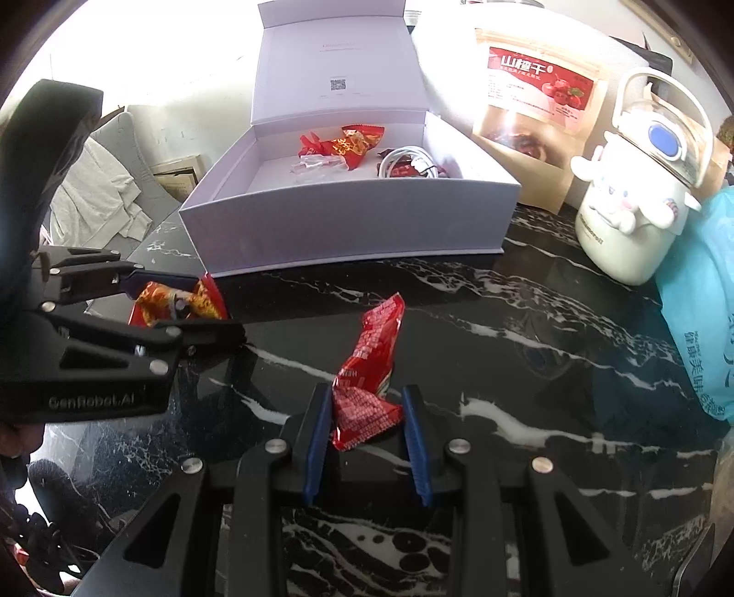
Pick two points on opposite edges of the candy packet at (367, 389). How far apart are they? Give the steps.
Actual size ≈ 5.9 cm
Edges: (366, 440), (369, 310)
Size in the image = sqrt((369 - 366)^2 + (440 - 310)^2) = 130 px
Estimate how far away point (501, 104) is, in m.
0.193
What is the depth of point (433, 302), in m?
0.166
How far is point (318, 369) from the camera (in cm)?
14.1
